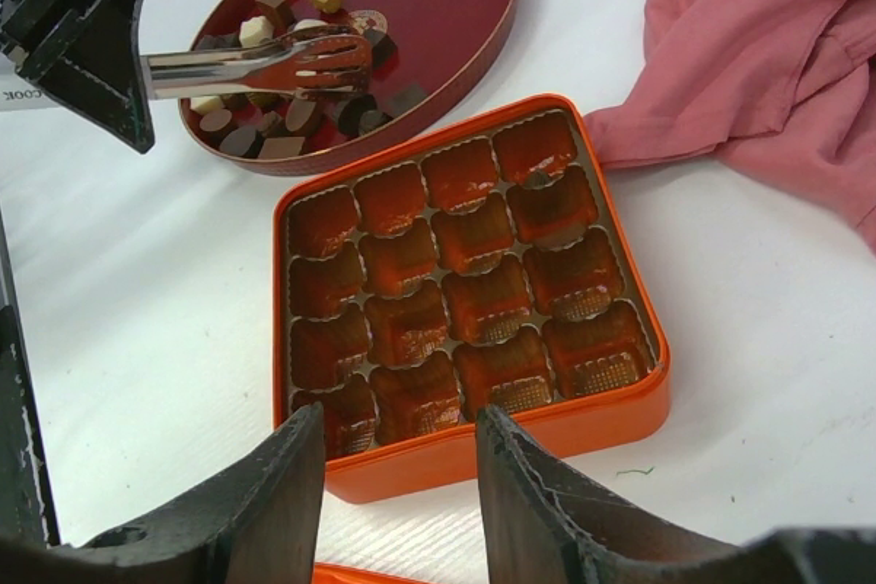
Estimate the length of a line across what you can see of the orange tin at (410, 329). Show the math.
Real size: about 18.0 cm
Endpoints: (274, 378), (628, 252)
Apparent size = sqrt((628 - 274)^2 + (378 - 252)^2) = 376 px
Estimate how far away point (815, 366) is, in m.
0.29
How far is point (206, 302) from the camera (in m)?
0.45
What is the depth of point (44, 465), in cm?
43.3
